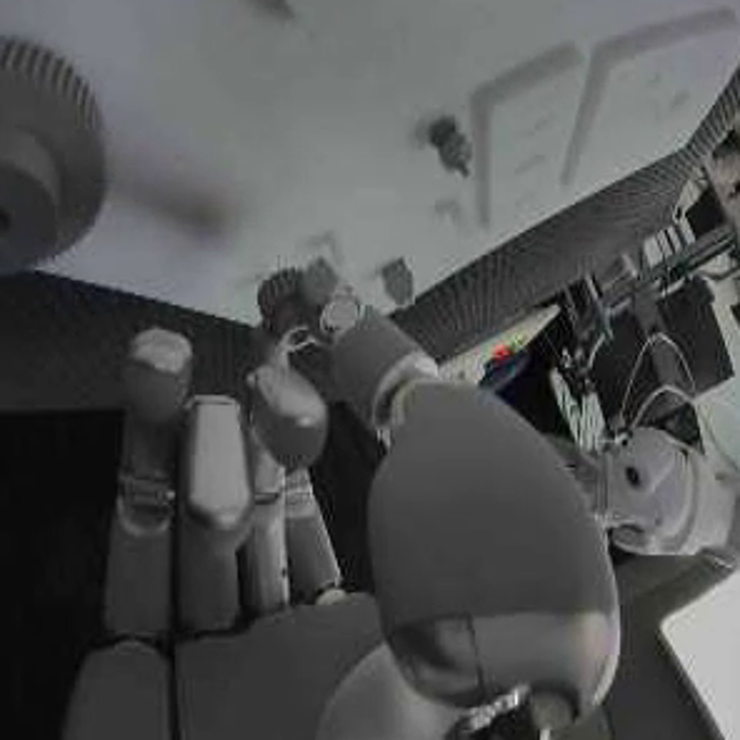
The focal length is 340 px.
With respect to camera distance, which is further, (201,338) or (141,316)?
(201,338)

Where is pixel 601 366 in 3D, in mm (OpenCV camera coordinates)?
(928, -27, 1182)

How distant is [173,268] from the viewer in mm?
129

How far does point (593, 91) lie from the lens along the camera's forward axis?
125 millimetres

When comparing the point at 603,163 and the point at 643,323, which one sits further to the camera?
the point at 643,323

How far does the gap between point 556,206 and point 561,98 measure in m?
0.134

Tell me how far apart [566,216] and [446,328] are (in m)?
0.213

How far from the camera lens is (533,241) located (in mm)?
308

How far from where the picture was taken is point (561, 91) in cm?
12.0

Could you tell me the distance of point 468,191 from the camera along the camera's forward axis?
7.17 inches

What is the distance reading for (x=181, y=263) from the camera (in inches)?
5.08

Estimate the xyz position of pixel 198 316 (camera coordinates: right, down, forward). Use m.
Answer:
(-0.095, -0.026, 0.173)

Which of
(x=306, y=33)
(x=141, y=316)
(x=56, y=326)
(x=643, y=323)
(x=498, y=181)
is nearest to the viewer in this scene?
(x=306, y=33)

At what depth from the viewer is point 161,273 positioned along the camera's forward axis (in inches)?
5.01

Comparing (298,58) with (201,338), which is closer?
(298,58)

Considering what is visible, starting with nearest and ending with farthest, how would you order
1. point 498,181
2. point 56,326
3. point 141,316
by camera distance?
1. point 56,326
2. point 141,316
3. point 498,181

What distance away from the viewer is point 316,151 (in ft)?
0.378

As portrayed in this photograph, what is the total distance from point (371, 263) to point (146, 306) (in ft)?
0.438

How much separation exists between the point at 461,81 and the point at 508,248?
0.214 meters

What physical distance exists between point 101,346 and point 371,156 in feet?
0.511

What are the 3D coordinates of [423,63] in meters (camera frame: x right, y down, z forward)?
(0.019, -0.084, 0.098)

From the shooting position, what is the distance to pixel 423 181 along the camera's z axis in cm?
15.8
